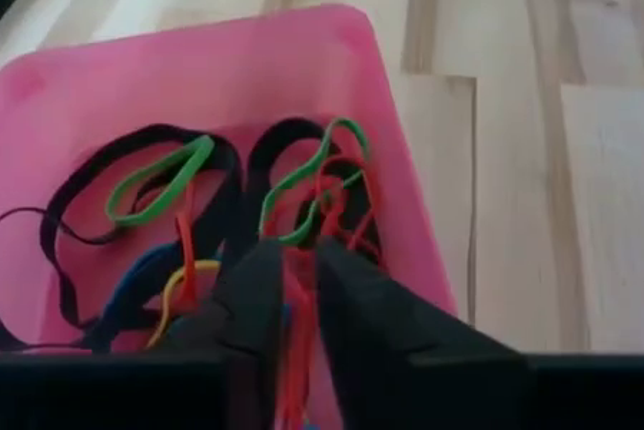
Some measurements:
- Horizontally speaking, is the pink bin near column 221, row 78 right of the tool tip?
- No.
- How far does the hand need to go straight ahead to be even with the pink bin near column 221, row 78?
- Around 16.2 cm forward.
